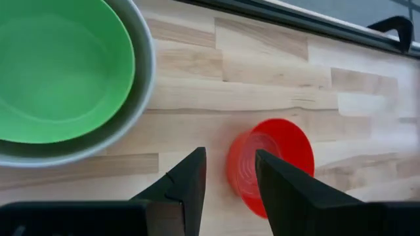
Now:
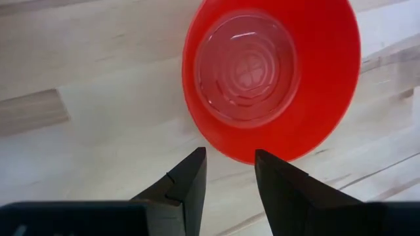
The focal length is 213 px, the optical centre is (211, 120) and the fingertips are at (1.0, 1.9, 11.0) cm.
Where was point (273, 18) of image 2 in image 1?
[271, 138]
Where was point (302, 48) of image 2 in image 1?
[284, 156]
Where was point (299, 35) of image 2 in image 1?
[283, 149]
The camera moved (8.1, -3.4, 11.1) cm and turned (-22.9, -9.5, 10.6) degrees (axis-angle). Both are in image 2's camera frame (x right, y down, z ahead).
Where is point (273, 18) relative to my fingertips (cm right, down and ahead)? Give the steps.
In image 1: (271, 138)
Lens distortion: small
With the camera's turn undone = (271, 138) rotated by (22.9, 9.5, -10.6) degrees = (311, 32)
Disparity in x = 311 - 273 = 38 px
Pixels from centre = 311 - 211 = 100 px
Depth = (focal length · move right - pixels from centre · move ahead) / disparity = (213 · 8.1 - 100 · 11.1) / 38 = (1725.3 - 1110) / 38 = 615.3 / 38 = 16.2 cm
Right of the camera = (x - centre x) · depth / focal length = (273 - 211) · 16.2 / 213 = 4.7 cm
Down from the camera = (y - centre y) · depth / focal length = (18 - 120) · 16.2 / 213 = -7.8 cm
From the fingertips = (right, down, depth) - fingertips = (4.7, -7.8, 16.2) - (1.0, 1.9, 11.0) = (3.7, -9.7, 5.2) cm
Between the fingers? no
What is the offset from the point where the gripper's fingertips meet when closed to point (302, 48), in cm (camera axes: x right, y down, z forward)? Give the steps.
In image 1: (284, 156)
Lens distortion: small
With the camera's turn undone = (284, 156) rotated by (22.9, 9.5, -10.6) degrees = (327, 50)
Disparity in x = 327 - 302 = 25 px
Pixels from centre = 327 - 211 = 116 px
Depth = (focal length · move right - pixels from centre · move ahead) / disparity = (213 · 8.1 - 116 · 11.1) / 25 = (1725.3 - 1287.6) / 25 = 437.7 / 25 = 17.5 cm
Right of the camera = (x - centre x) · depth / focal length = (302 - 211) · 17.5 / 213 = 7.5 cm
Down from the camera = (y - centre y) · depth / focal length = (48 - 120) · 17.5 / 213 = -5.9 cm
From the fingertips = (right, down, depth) - fingertips = (7.5, -5.9, 17.5) - (1.0, 1.9, 11.0) = (6.5, -7.8, 6.5) cm
Between the fingers? no
